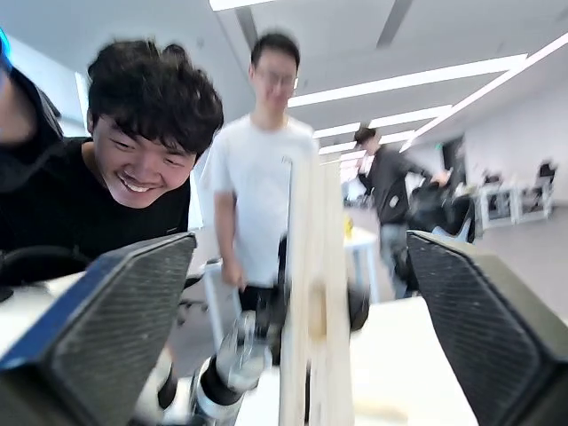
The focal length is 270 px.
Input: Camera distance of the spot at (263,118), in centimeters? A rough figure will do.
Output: Estimated at 99 centimeters.
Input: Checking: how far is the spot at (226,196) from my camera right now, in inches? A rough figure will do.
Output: The depth is 41 inches.
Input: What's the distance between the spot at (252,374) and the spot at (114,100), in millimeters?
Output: roughly 381 millimeters
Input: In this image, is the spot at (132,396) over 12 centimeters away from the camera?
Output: No
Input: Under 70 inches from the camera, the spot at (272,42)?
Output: Yes
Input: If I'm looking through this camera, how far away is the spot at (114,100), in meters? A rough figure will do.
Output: I'd say 0.35 meters.
